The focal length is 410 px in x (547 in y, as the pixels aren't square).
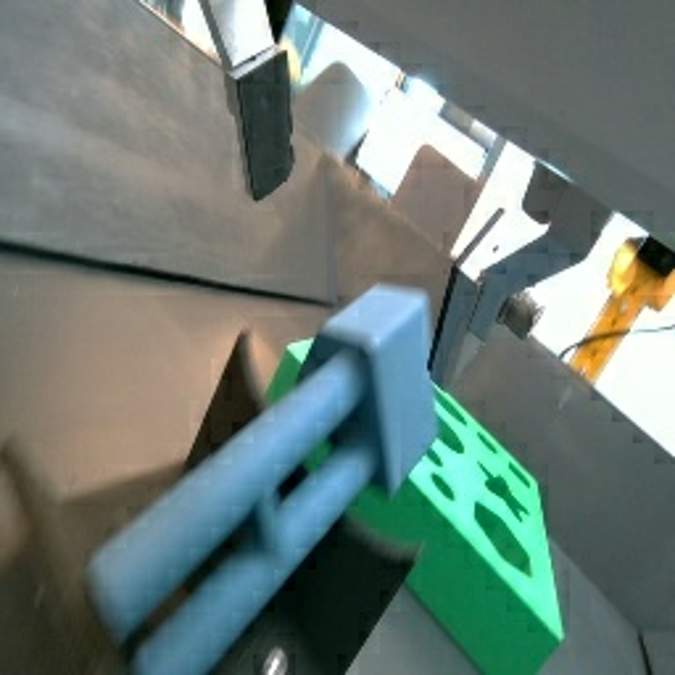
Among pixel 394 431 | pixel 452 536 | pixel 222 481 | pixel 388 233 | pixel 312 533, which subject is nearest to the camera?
pixel 222 481

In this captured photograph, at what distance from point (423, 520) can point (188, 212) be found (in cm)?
30.9

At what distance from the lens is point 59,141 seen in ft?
1.018

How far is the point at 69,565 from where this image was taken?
0.128 m

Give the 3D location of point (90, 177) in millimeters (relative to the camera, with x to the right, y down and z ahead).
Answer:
(-192, -96, 328)

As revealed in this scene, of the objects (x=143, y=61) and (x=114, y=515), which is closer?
(x=114, y=515)

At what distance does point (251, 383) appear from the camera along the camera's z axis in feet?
0.699

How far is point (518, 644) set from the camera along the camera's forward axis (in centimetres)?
25.7

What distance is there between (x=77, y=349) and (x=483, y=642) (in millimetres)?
294

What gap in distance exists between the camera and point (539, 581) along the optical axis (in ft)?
0.929

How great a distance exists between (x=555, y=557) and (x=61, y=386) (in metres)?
0.515

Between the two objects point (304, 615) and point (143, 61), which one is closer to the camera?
point (304, 615)

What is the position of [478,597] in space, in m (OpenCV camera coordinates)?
(0.097, 0.127, 0.265)

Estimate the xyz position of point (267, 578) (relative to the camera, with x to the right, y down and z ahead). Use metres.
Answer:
(-0.023, 0.066, 0.150)

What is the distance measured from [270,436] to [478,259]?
195 mm

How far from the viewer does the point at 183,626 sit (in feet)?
0.439

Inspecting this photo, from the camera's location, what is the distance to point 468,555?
26.6 cm

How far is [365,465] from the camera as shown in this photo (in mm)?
181

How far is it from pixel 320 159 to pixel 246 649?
0.601m

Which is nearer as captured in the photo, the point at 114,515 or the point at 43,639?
the point at 43,639

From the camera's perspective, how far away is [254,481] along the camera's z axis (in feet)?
0.462

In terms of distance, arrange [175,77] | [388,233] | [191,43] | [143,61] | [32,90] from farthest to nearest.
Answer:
[388,233]
[191,43]
[175,77]
[143,61]
[32,90]

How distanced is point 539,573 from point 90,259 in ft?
1.251
